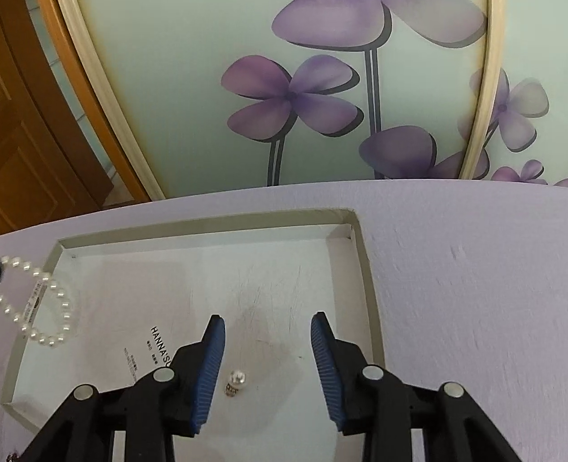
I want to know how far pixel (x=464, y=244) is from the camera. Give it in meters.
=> 0.19 meters
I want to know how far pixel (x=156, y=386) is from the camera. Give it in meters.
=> 0.07 meters
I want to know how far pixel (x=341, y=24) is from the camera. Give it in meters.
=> 0.39 meters
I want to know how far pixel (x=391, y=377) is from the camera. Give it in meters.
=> 0.07 meters
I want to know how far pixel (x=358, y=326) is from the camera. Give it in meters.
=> 0.16 meters
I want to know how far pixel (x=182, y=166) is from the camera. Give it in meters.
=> 0.64 meters
